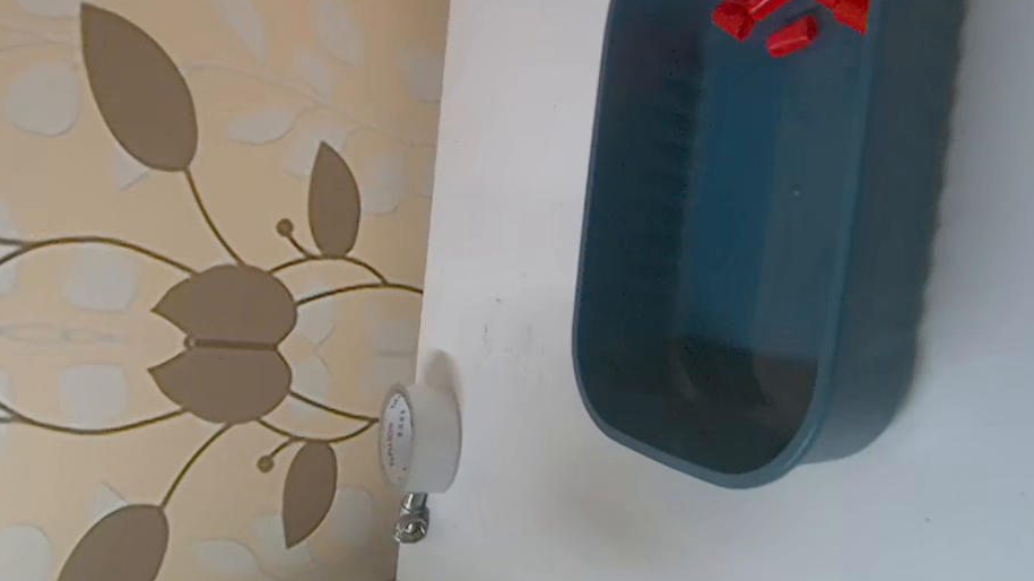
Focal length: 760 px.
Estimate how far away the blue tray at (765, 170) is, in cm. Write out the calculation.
Physical size ≈ 16.4 cm
Edge pixels: (595, 126), (940, 169)
Size in pixels = sqrt((940 - 595)^2 + (169 - 126)^2) = 348 px
Distance from the camera = focal length * physical size / size in pixels = 760 * 16.4 / 348 = 35.8 cm
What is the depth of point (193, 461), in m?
0.78
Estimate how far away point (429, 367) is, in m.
0.75
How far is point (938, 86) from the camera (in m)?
0.29
